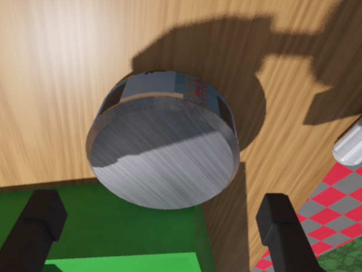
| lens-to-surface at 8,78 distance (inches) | 5.9 |
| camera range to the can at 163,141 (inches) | 5.1 |
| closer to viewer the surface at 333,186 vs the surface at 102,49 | surface at 102,49 |
